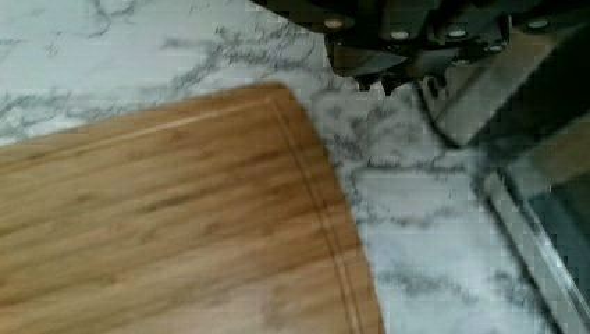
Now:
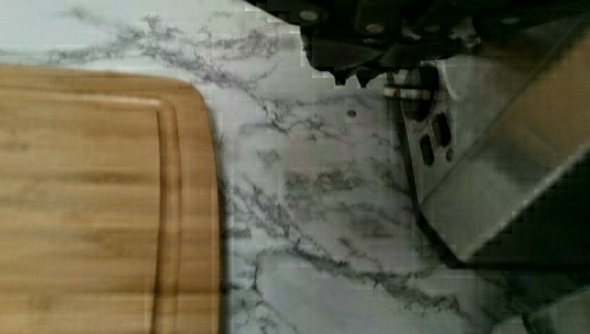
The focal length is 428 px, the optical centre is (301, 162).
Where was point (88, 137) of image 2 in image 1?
[240, 136]
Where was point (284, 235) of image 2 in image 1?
[360, 159]
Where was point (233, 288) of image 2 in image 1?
[345, 196]
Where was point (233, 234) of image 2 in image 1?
[333, 167]
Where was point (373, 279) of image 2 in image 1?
[415, 168]
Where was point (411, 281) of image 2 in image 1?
[435, 163]
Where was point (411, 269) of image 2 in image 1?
[434, 156]
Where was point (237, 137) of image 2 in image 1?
[311, 104]
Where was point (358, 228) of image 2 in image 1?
[399, 142]
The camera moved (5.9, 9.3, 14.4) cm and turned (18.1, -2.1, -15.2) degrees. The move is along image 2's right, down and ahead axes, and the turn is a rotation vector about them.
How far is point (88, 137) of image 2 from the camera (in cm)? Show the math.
Match in image 1: (240, 136)
Lens distortion: small
Without the rotation = (240, 136) rotated by (-18.1, 2.1, 15.2) degrees = (245, 258)
Disparity in x = 245 − 88 = 157 px
Pixels from centre = 245 − 301 = -56 px
Depth = (focal length × move right − pixels from centre × move ahead) ÷ disparity = (428 × 5.9 − (-56) × 14.4) ÷ 157 = (2525.2 − (-806.4)) ÷ 157 = 3331.6 ÷ 157 = 21.2 cm
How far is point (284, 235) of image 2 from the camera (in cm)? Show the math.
Match in image 1: (360, 159)
Lens distortion: small
Without the rotation = (360, 159) rotated by (-18.1, 2.1, 15.2) degrees = (360, 317)
Disparity in y = 317 − 235 = 82 px
Pixels from centre = 317 − 162 = 155 px
Depth = (focal length × move down − pixels from centre × move ahead) ÷ disparity = (428 × 9.3 − 155 × 14.4) ÷ 82 = (3980.4 − 2232) ÷ 82 = 1748.4 ÷ 82 = 21.3 cm
